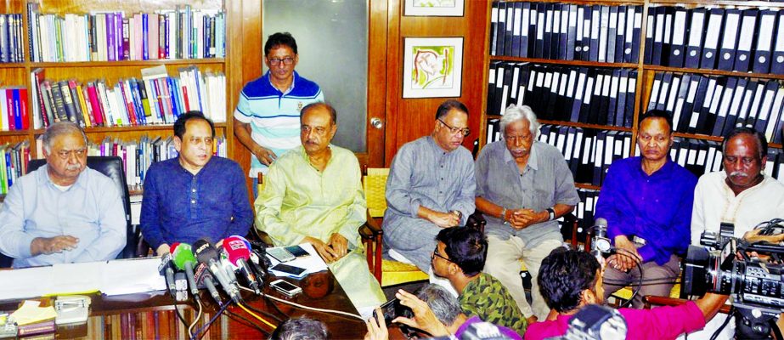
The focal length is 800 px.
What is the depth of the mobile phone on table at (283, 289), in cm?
286.3
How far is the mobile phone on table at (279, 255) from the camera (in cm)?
318.2
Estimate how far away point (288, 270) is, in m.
3.029
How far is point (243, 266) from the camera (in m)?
2.871
